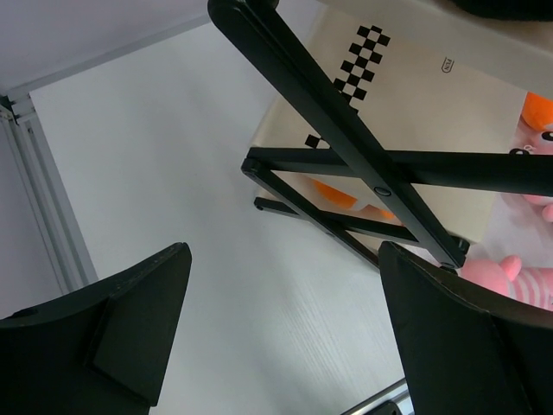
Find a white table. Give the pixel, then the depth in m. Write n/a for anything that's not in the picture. (156, 156), 0.573 m
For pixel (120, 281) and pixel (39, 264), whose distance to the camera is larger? Pixel (39, 264).
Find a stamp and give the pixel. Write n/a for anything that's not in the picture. n/a
